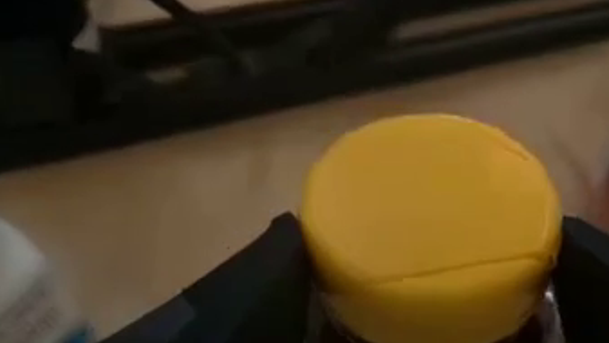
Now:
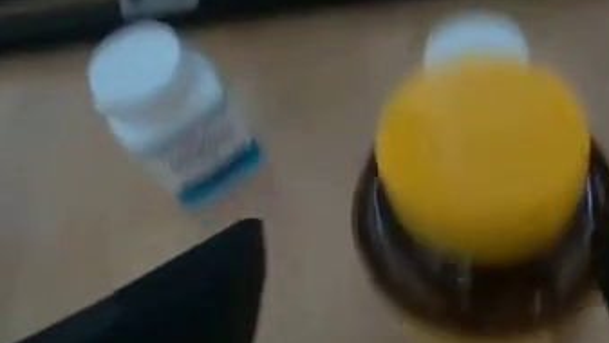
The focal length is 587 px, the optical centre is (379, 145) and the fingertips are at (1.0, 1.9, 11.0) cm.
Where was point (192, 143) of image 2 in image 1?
out of view
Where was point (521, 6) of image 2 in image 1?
[375, 112]
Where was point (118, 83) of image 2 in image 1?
out of view
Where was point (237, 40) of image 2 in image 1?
[30, 188]
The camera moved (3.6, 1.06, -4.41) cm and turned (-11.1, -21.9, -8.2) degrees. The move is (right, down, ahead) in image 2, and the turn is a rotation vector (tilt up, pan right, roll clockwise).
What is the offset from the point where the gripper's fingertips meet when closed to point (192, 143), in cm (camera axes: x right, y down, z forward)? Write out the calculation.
Match in image 1: out of view, so can't triangulate
Depth by eye ≈ 24.3 cm
Right of the camera = (x - centre x) * depth / focal length = (192 - 379) * 24.3 / 587 = -7.7 cm
Down from the camera = (y - centre y) * depth / focal length = (143 - 145) * 24.3 / 587 = -0.1 cm
Offset = (right, down, depth) - fingertips = (-7.7, -0.1, 24.3) - (1.0, 1.9, 11.0) = (-8.7, -2.0, 13.3) cm
Between the fingers? no
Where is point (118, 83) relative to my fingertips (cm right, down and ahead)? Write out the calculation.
Match in image 1: out of view, so can't triangulate
Depth by eye ≈ 22.7 cm
Right of the camera = (x - centre x) * depth / focal length = (118 - 379) * 22.7 / 587 = -10.1 cm
Down from the camera = (y - centre y) * depth / focal length = (83 - 145) * 22.7 / 587 = -2.4 cm
Offset = (right, down, depth) - fingertips = (-10.1, -2.4, 22.7) - (1.0, 1.9, 11.0) = (-11.1, -4.3, 11.7) cm
Between the fingers? no
